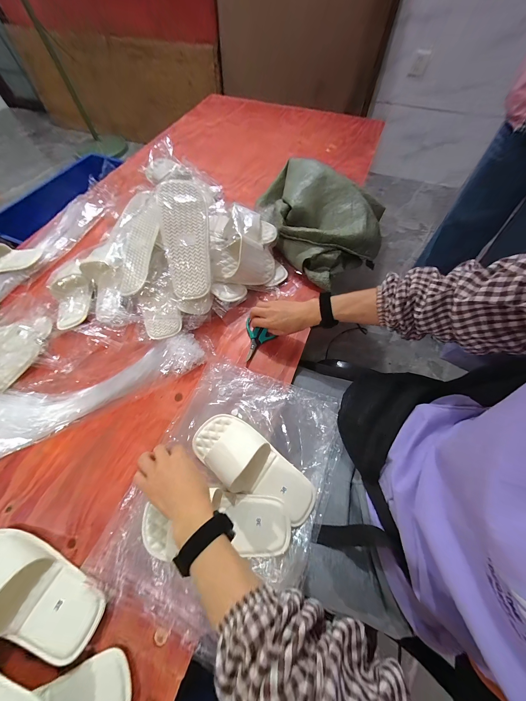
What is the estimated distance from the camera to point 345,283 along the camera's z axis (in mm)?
1311

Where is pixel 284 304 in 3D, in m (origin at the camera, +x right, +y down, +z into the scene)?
(0.045, -0.097, 0.490)

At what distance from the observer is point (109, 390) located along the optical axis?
0.496 meters

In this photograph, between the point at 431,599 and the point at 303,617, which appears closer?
the point at 303,617

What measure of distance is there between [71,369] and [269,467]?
46.7 cm

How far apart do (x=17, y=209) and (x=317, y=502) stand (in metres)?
1.546

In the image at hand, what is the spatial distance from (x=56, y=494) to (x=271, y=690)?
0.441 m

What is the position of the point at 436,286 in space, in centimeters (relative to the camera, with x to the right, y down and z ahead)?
(24.4, -9.0, 32.8)

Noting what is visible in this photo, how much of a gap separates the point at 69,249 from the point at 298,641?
95.4 centimetres

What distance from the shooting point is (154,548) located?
36.2 cm

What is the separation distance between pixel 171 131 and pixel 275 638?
1474 mm

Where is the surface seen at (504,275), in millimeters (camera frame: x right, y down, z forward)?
(261, -82, 253)

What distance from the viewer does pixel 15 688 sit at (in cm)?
28.7

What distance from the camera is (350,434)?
38.4 centimetres

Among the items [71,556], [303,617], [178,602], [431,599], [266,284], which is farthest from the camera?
[266,284]

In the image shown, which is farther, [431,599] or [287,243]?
[287,243]

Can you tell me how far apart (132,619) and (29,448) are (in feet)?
1.125

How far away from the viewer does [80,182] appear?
44.23 inches

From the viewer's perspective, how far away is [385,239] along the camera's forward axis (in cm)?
149.3

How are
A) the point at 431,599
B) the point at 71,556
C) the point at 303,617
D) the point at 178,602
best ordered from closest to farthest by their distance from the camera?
the point at 303,617, the point at 431,599, the point at 178,602, the point at 71,556

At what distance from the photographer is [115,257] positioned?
1.840 ft

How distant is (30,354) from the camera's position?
19.71 inches

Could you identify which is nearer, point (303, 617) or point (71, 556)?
point (303, 617)
